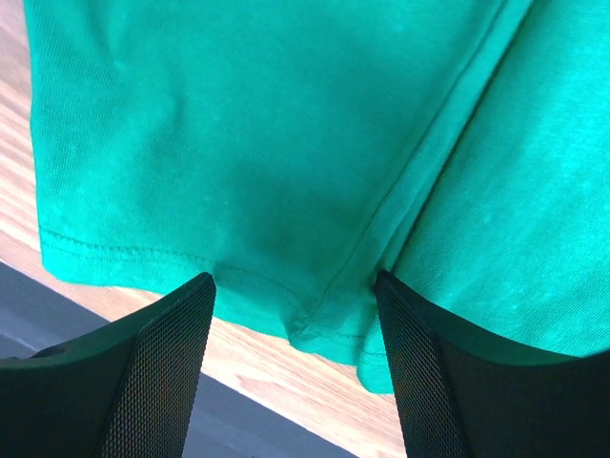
The spot at pixel column 59, row 86 is how far from the spot at pixel column 546, row 21 (millimeters)? A rough figure will do. Answer in JSON. Answer: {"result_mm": 140}
The spot at pixel column 368, row 328 is how far from the spot at pixel column 531, row 65 (millimeters)? A rough figure will do. Answer in JSON. Answer: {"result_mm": 112}
The spot at pixel column 270, row 350 is how far from the spot at pixel column 194, row 33 (millimeters)? A rough figure will do. Answer in JSON. Answer: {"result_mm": 148}
The spot at pixel column 204, row 25 or the spot at pixel column 368, row 328: which one is farther away from the camera? Answer in JSON. Answer: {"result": "spot at pixel column 368, row 328"}
Tell me the distance from the viewpoint to the spot at pixel column 546, row 21. In millimeters, please. A rough figure will do. Answer in JSON. Answer: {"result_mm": 93}
How far away from the viewer does the spot at pixel column 270, row 350 sit (millimeters)? A rough figure will do. Answer in JSON. Answer: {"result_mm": 194}
From where this photo was taken, how far away is the spot at pixel column 59, row 86 (millimeters)? A rough figure will do. Answer in JSON. Answer: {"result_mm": 118}
